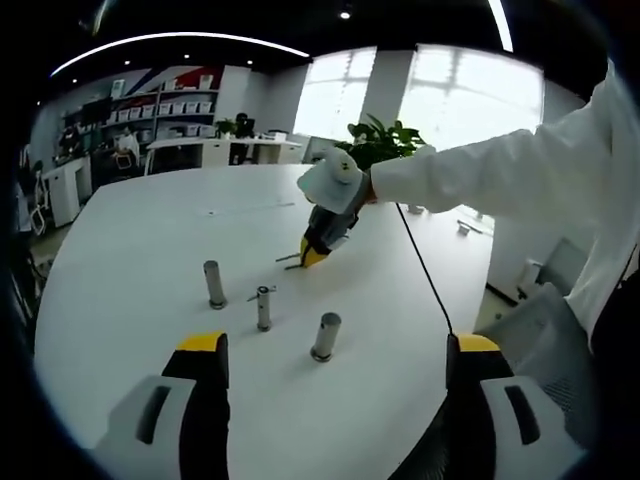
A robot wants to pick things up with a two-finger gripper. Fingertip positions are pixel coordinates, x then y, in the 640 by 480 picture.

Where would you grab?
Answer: [[307, 331], [344, 343]]

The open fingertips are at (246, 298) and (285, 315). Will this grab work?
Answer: Yes

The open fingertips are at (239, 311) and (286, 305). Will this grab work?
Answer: Yes

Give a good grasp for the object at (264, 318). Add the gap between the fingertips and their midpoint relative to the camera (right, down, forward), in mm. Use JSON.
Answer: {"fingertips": [[248, 310], [277, 307]], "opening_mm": 35, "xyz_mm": [-80, 74, 225]}

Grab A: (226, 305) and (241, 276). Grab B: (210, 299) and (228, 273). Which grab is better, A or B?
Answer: B

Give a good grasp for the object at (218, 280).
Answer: [[200, 280], [227, 288]]

